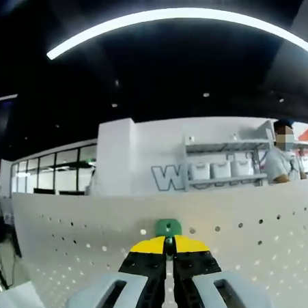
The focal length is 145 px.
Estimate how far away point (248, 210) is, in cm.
13.2
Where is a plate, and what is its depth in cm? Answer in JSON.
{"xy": [276, 232], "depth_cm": 12.3}
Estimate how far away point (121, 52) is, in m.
1.290
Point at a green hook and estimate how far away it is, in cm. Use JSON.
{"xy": [168, 228], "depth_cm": 12.6}
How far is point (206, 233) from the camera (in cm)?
13.4
